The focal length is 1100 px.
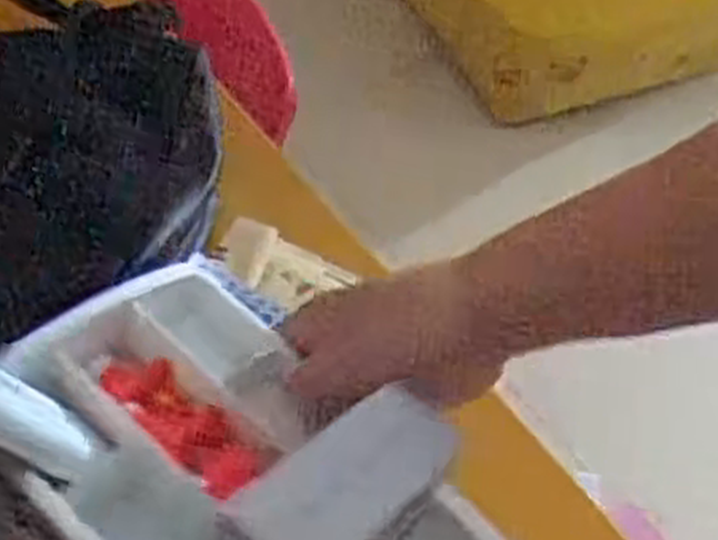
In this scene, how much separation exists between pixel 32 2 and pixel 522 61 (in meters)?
0.80

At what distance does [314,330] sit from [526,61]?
44.11 inches

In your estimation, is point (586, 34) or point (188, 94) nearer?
point (188, 94)

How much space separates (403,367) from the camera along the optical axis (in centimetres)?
46.2

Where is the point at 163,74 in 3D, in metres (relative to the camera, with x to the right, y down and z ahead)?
(-0.147, -0.147, 0.816)

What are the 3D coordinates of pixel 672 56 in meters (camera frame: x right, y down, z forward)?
(0.456, -0.311, 1.617)

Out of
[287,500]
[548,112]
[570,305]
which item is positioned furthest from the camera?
[548,112]

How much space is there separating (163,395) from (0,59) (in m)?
0.44

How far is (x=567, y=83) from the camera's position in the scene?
1.57m

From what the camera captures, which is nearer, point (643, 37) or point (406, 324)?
point (406, 324)

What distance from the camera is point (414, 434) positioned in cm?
42.4

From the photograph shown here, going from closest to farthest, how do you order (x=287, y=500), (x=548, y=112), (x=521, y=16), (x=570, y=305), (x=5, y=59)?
(x=287, y=500) < (x=570, y=305) < (x=5, y=59) < (x=521, y=16) < (x=548, y=112)

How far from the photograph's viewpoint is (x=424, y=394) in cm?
46.7

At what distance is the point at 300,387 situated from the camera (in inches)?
18.82

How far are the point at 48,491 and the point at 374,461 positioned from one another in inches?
4.69

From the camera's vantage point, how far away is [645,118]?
1.72m

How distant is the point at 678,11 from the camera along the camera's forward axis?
5.053 ft

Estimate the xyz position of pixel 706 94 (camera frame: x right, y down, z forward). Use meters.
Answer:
(0.542, -0.274, 1.740)

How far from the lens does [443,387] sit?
46.6 centimetres

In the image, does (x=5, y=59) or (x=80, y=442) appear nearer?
(x=80, y=442)

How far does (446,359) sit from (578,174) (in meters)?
1.31

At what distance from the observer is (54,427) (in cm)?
39.8

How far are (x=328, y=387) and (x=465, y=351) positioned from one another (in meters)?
0.06
